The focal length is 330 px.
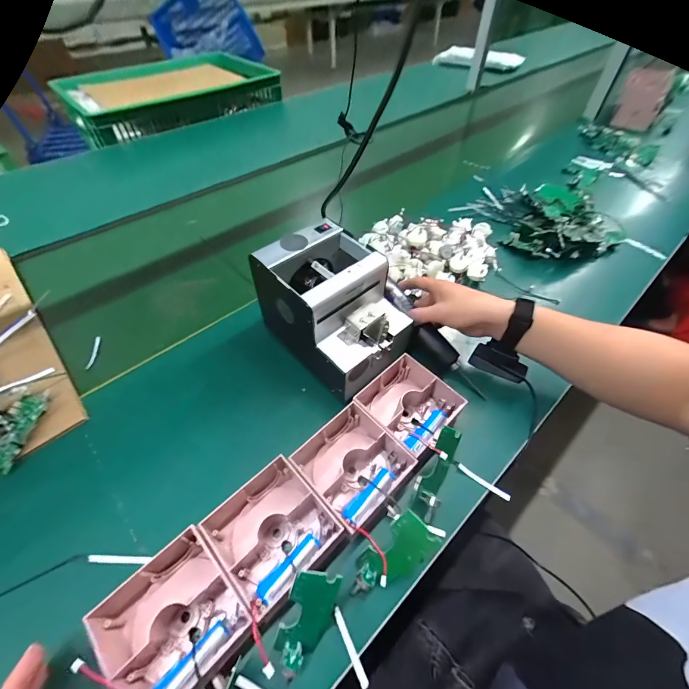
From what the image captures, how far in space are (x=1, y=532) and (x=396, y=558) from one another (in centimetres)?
41.2

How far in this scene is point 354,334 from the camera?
1.340ft

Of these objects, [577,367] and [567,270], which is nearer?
[577,367]

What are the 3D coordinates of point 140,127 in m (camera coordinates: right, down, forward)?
(-0.615, -0.655, 1.006)

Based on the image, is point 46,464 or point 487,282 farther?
point 487,282

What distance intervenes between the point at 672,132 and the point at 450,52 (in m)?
0.988

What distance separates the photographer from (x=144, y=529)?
1.179 feet

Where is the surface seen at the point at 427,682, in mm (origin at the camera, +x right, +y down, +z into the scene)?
(93, 378, 374)

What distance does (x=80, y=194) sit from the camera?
71.3 centimetres

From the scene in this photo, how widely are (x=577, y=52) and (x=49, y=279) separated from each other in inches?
84.96

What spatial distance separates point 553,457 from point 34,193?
1592 millimetres

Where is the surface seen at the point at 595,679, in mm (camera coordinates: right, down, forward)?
(182, 243, 242)

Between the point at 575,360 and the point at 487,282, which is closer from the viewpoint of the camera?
the point at 575,360

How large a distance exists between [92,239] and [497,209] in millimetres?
837

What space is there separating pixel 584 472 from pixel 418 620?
91.2 cm

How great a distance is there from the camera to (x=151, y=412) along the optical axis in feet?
1.463

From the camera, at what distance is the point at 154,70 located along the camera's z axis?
3.801 feet

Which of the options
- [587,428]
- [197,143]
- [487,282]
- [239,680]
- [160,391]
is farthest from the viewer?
[587,428]

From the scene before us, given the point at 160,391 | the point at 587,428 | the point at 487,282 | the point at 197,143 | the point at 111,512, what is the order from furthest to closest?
the point at 587,428 > the point at 197,143 > the point at 487,282 > the point at 160,391 > the point at 111,512

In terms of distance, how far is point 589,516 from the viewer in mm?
1021

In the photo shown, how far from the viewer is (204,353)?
49.1 cm

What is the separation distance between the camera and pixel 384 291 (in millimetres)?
463

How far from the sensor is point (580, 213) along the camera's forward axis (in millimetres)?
641
